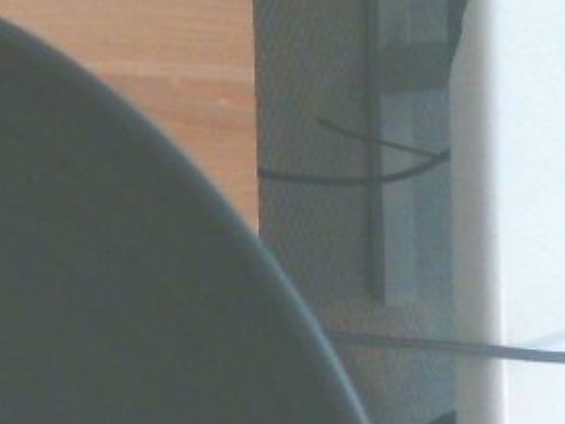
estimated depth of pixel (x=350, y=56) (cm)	199
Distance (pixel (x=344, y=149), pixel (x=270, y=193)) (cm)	21
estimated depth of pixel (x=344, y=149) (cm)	197
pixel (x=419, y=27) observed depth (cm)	215
